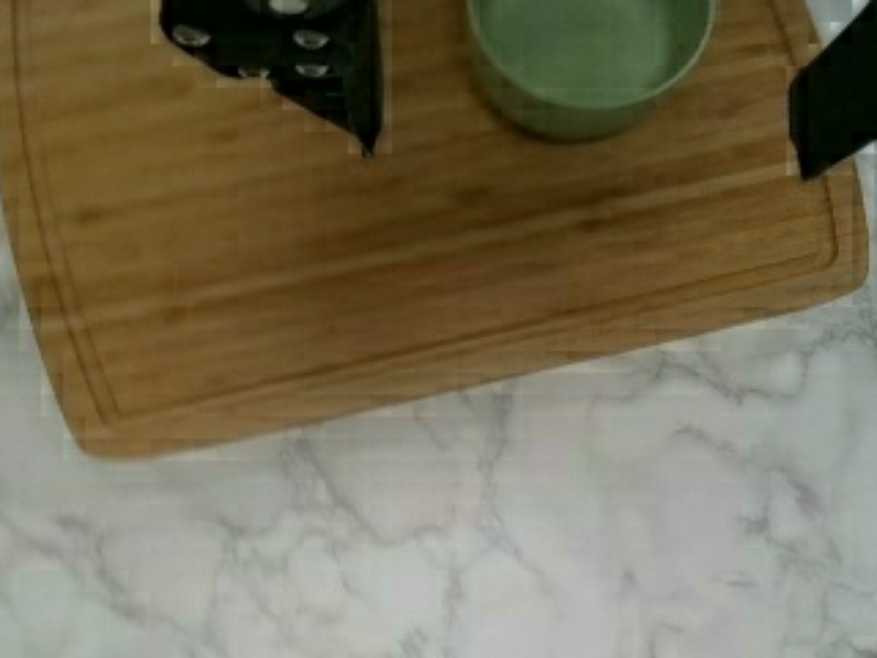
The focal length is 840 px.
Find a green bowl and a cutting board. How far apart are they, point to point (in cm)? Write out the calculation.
Green bowl: pixel (587, 53), depth ~ 44.1 cm
Cutting board: pixel (426, 275), depth ~ 42.0 cm
Offset across the image ~ 14.4 cm
Depth offset = 44.1 - 42.0 = 2.1 cm
Straight-line distance = sqrt(offset across the image**2 + depth offset**2) = sqrt(14.4**2 + 2.1**2) = 14.6 cm
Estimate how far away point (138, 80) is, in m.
0.43
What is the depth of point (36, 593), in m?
0.41
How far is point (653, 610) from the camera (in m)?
0.41
